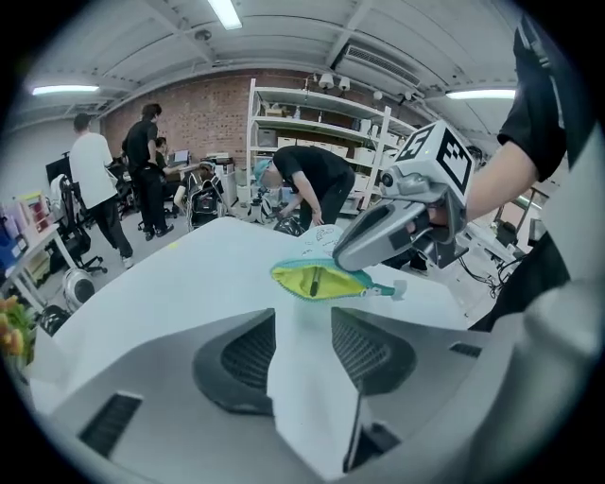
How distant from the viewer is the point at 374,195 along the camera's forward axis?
242.2 centimetres

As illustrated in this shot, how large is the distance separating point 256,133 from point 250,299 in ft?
7.408

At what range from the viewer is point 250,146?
1700mm

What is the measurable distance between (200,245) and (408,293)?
18.68 inches

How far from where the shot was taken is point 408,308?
0.704 feet

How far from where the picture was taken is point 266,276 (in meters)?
0.255

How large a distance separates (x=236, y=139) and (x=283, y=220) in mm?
2022

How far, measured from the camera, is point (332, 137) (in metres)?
2.187

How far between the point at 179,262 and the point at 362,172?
8.891 ft

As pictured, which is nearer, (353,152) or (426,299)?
(426,299)

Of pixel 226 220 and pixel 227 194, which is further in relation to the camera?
pixel 227 194

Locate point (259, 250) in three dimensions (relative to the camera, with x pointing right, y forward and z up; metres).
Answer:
(-0.100, 0.316, -0.023)

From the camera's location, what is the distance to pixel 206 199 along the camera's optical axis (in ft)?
3.655

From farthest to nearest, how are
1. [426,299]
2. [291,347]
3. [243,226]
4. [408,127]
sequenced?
1. [408,127]
2. [243,226]
3. [426,299]
4. [291,347]

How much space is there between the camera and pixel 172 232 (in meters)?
1.528

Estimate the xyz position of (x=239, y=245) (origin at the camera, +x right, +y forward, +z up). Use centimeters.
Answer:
(-15.2, 32.2, -1.0)

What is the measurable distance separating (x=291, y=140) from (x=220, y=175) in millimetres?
1159

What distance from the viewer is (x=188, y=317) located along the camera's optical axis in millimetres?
161

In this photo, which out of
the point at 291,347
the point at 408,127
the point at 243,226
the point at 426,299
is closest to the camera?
the point at 291,347

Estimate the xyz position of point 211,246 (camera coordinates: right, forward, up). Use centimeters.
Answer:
(-21.7, 30.2, -1.2)

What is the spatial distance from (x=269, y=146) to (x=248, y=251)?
2.019 m

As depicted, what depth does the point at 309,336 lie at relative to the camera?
17.2 cm

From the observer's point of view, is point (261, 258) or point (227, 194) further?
point (227, 194)
